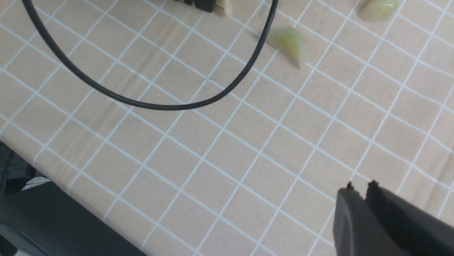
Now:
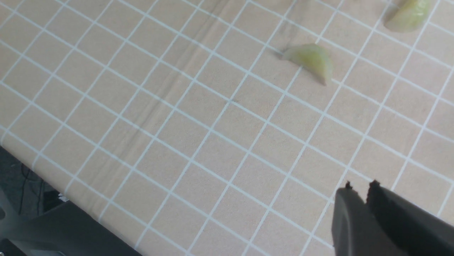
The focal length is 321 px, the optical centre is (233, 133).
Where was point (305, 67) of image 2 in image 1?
[282, 50]
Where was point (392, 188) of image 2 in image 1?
[356, 168]
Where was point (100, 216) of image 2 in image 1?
[69, 186]
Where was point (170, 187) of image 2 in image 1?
[142, 160]
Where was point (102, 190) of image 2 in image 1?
[73, 160]
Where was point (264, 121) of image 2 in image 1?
[240, 100]
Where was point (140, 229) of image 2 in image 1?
[109, 200]
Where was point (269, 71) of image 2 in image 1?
[246, 52]
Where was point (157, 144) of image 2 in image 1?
[132, 117]
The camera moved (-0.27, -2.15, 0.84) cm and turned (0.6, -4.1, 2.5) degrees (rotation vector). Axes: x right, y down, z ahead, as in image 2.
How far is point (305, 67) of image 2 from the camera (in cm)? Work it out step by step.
Same point in image 1: (282, 50)
Lens distortion: small
With the camera's turn undone = (282, 50) rotated by (-0.6, 4.1, -2.5) degrees = (302, 50)
Parallax in y = 50 - 67 = -17 px
Pixels from centre = 50 - 133 = -83 px
Depth = (focal length * move down - pixels from centre * move ahead) / parallax = (321 * (-2.15) - (-83) * 0.84) / (-17) = (-690.15 - (-69.72)) / (-17) = -620.43 / (-17) = 36.5 cm
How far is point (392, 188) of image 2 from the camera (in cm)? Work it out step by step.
Same point in image 1: (356, 168)
Lens distortion: small
With the camera's turn undone = (356, 168) rotated by (-0.6, 4.1, -2.5) degrees = (385, 166)
Parallax in y = 166 - 188 = -22 px
Pixels from centre = 166 - 133 = 33 px
Depth = (focal length * move down - pixels from centre * move ahead) / parallax = (321 * (-2.15) - 33 * 0.84) / (-22) = (-690.15 - 27.72) / (-22) = -717.87 / (-22) = 32.6 cm
